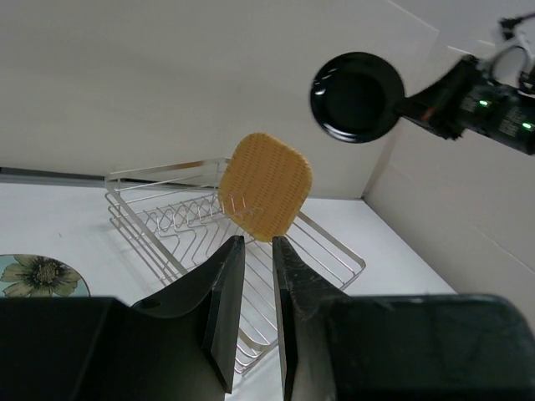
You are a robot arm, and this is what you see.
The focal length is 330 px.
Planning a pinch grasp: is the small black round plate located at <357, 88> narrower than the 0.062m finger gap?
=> No
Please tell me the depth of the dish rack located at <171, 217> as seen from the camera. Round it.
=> 0.71m
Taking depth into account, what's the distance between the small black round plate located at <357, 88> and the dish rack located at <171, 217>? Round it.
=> 0.45m
